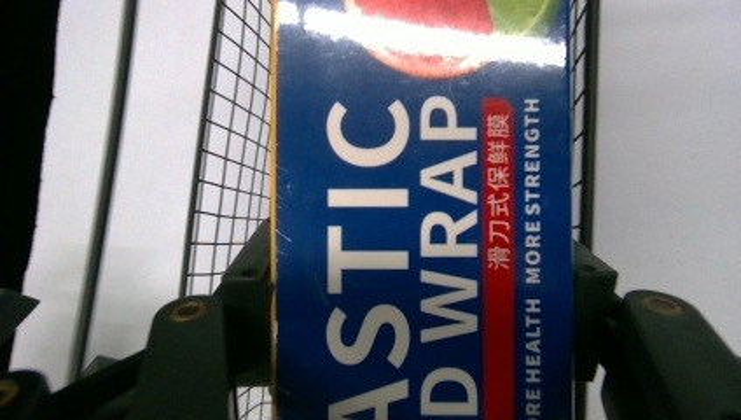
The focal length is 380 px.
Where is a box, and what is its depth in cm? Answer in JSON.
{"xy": [423, 133], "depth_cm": 6.4}
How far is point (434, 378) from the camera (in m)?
0.06
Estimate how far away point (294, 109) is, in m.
0.07
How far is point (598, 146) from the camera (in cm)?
18.4
